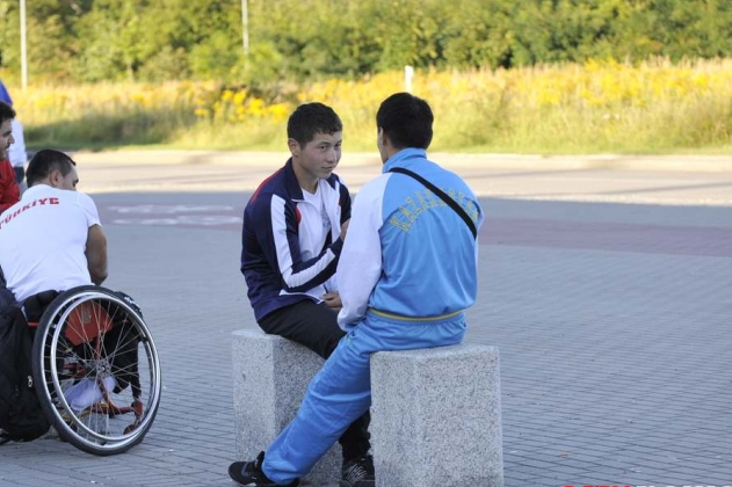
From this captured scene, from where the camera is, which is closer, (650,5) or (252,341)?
(252,341)

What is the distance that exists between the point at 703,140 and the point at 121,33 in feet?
138

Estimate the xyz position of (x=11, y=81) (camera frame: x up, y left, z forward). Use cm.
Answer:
(606, 1330, 5772)

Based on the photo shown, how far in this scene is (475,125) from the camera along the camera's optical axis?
103 ft

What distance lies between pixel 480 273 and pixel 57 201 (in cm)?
638

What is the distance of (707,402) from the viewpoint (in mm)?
7508

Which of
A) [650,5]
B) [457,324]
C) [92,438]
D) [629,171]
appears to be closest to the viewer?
[457,324]

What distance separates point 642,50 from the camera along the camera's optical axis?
137 ft

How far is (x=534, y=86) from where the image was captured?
32.1 metres

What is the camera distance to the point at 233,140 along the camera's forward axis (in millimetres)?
34937

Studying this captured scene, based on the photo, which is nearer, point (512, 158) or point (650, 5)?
point (512, 158)

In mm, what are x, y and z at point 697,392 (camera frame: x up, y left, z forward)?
(-738, -1644, 7781)

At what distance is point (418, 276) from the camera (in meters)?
5.55

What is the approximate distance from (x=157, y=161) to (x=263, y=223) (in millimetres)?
25824

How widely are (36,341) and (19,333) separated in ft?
0.65

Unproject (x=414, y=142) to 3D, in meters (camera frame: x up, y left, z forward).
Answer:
(0.38, -0.18, 5.74)

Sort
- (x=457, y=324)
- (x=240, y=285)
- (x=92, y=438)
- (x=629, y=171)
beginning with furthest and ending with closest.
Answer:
(x=629, y=171), (x=240, y=285), (x=92, y=438), (x=457, y=324)

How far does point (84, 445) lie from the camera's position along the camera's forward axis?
260 inches

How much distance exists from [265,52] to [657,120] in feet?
58.0

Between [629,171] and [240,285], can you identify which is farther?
[629,171]

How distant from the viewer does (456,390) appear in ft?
18.0

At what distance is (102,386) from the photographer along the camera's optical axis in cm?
694

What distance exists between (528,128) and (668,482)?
2501 centimetres
